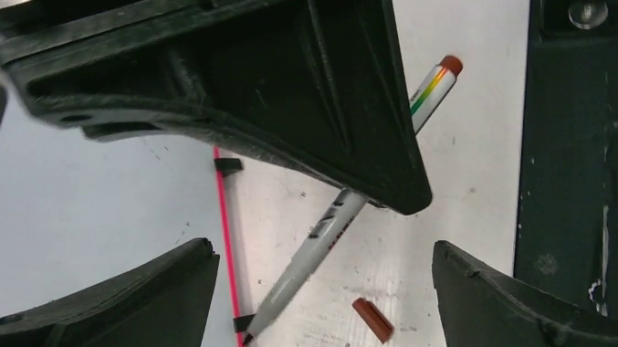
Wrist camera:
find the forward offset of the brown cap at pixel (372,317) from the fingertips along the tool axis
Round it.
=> 6 centimetres
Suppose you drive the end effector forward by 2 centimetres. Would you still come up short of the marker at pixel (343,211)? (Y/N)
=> N
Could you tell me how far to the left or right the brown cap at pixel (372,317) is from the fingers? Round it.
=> 4 centimetres right
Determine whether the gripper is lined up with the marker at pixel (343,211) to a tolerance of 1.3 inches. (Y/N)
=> Y
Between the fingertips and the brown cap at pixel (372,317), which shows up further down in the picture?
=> the brown cap at pixel (372,317)
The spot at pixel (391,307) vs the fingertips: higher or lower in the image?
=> lower
